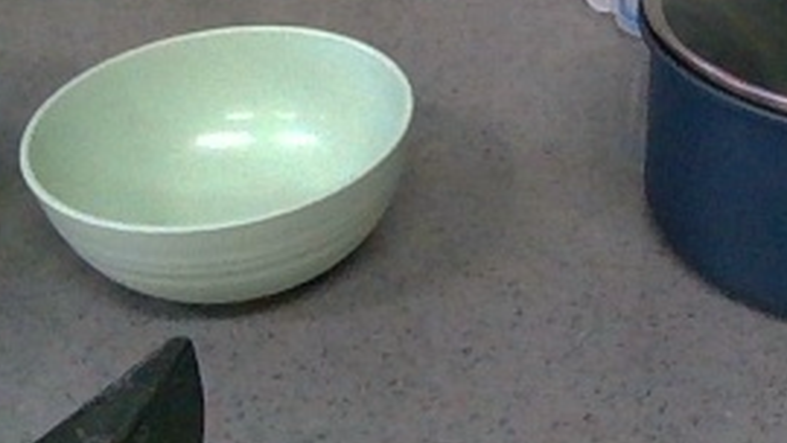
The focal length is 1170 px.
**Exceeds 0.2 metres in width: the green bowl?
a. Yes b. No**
b

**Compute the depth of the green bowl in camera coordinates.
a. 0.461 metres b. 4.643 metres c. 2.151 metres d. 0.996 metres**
a

